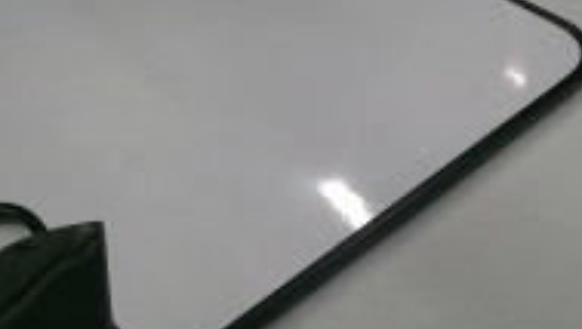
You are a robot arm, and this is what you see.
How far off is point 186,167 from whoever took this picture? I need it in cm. 19.2
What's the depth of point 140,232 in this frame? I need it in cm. 17.9
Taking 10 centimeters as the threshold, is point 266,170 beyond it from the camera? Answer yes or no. yes
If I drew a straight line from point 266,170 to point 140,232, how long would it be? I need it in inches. 1.5
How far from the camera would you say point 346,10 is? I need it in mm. 231
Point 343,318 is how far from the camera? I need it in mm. 156
